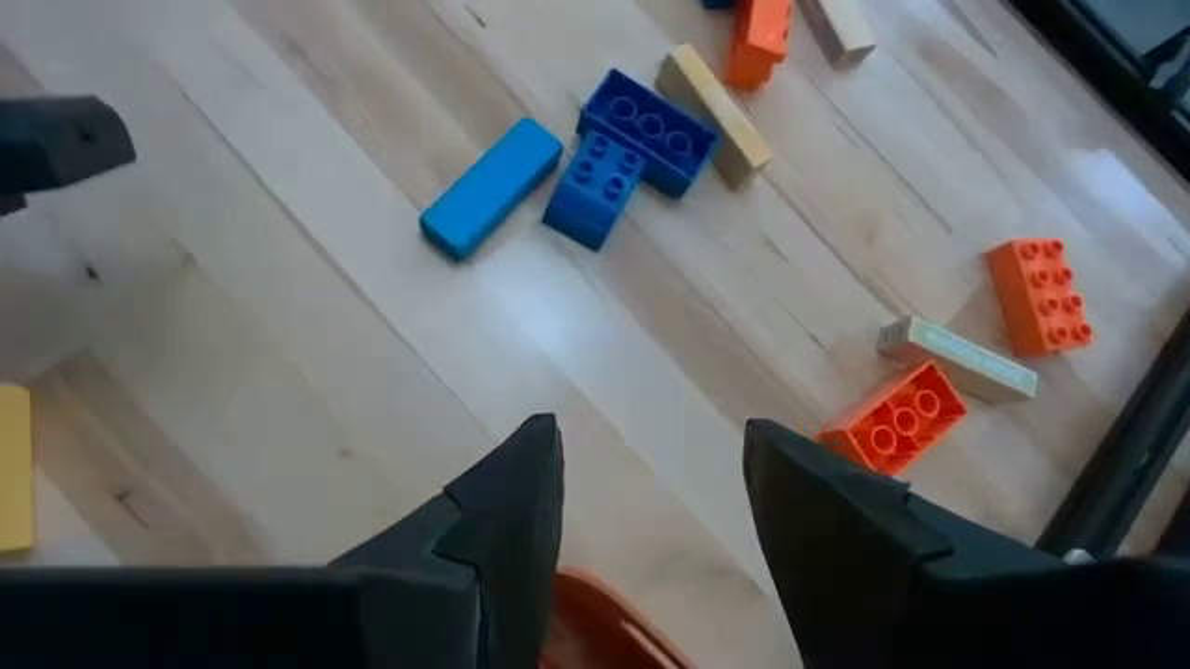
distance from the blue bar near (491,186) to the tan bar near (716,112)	0.12 m
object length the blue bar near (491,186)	0.08 m
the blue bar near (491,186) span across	0.03 m
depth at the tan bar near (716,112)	0.30 m
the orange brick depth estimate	0.29 m
